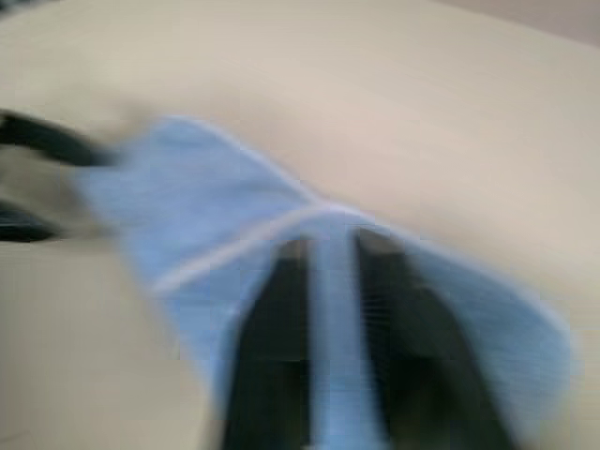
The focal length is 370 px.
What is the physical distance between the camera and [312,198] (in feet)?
0.761

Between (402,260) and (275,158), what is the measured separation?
197 millimetres

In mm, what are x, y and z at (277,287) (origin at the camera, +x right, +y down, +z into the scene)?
(-4, 12, 72)

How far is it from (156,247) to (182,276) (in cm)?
2.8

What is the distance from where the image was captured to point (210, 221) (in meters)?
0.222

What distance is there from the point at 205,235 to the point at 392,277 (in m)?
0.160

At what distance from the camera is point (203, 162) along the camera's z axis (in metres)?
0.257

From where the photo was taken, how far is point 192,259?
20.7cm

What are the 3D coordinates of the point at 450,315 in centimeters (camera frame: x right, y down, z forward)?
(2.8, 1.6, 6.6)

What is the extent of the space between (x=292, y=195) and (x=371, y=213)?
0.050m

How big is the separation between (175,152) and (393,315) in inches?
9.29

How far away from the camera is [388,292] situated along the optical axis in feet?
0.227

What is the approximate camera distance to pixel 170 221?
0.739ft

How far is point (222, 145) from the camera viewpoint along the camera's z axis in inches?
10.60

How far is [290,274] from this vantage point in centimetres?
7.5

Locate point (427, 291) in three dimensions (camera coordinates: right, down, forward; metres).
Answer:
(0.025, 0.013, 0.071)

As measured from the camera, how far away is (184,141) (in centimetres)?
27.4
